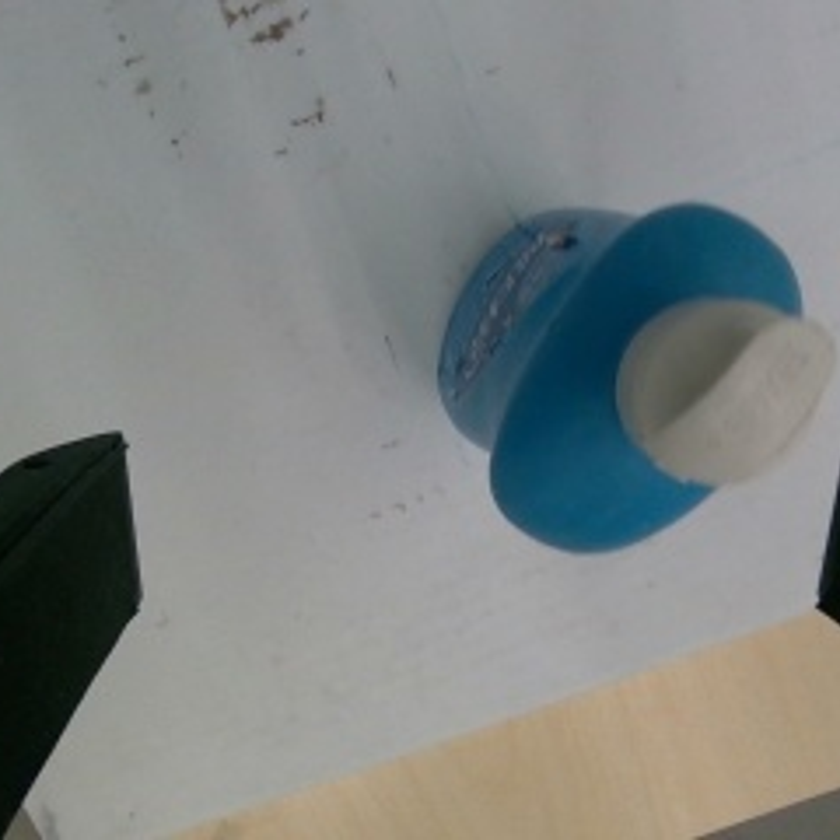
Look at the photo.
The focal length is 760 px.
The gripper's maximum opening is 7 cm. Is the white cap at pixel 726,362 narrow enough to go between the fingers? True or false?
true
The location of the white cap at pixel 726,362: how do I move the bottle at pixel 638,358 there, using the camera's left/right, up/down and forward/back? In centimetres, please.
right 1.0 cm, down 0.2 cm and back 1.3 cm
